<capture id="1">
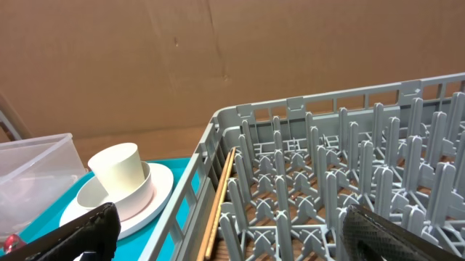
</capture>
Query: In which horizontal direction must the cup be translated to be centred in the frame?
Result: right
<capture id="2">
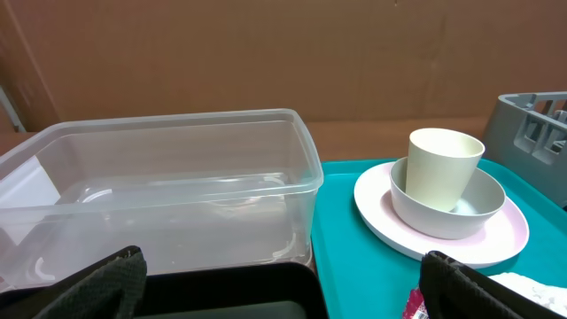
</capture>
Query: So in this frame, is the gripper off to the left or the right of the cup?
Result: left
